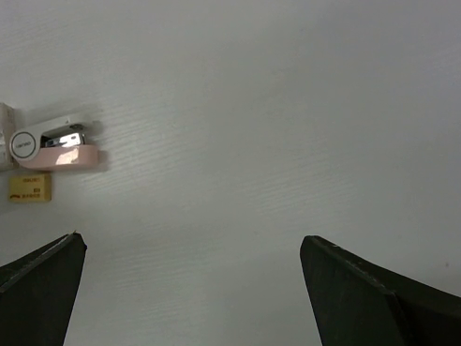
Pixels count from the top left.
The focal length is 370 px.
What is the distance between the camera and the small yellow block (millimetres)? 297 millimetres
How broad is the small yellow block (millimetres)? 22 millimetres
How long is the small yellow block physically (millimetres)? 34 millimetres
From the image, estimate how long the pink-and-white plastic mini stapler really is. In millimetres, please. 59 millimetres
Width of the pink-and-white plastic mini stapler please. In millimetres, please. 38 millimetres
how far is it the small yellow block at (34, 188) to the pink-and-white plastic mini stapler at (52, 145)
In millimetres, please. 39 millimetres
camera to the pink-and-white plastic mini stapler distance pls
In millimetres, please. 287 millimetres
